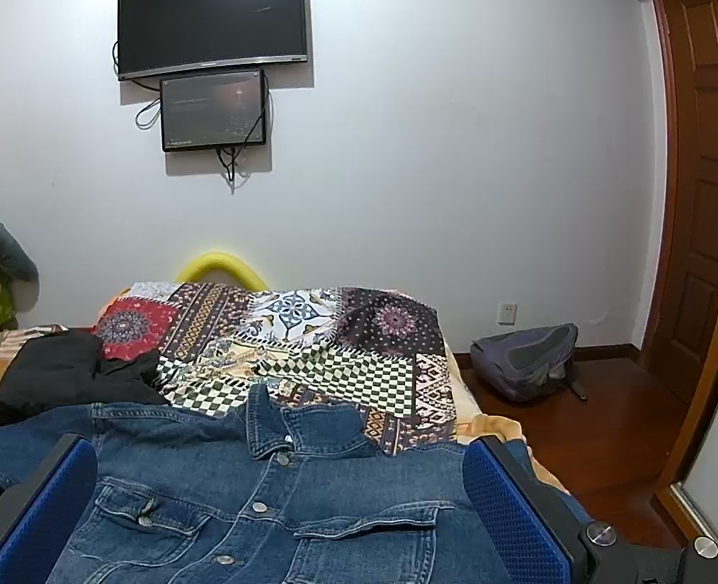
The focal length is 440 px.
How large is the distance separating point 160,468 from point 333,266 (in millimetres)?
1324

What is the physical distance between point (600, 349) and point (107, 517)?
2263 millimetres

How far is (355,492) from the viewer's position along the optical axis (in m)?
0.45

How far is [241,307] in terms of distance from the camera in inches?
37.16

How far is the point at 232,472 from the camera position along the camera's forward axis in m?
0.48

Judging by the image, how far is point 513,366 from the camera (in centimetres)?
159.2

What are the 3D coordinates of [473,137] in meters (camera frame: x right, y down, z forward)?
(0.475, -0.615, 1.642)

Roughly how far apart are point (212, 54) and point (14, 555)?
1654mm

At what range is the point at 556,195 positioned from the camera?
69.31 inches

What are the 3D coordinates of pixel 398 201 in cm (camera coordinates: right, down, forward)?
(15.9, -35.0, 168.4)

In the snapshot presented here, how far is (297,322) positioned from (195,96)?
1.02 meters

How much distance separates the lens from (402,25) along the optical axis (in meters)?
1.48

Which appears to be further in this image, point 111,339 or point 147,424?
point 111,339

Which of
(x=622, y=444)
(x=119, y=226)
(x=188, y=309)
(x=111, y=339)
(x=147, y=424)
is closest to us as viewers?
(x=147, y=424)

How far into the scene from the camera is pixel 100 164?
1.47 meters

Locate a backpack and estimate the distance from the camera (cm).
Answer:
(523, 360), 160.6 cm

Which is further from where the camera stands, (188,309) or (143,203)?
(143,203)

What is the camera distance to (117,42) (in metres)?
1.28
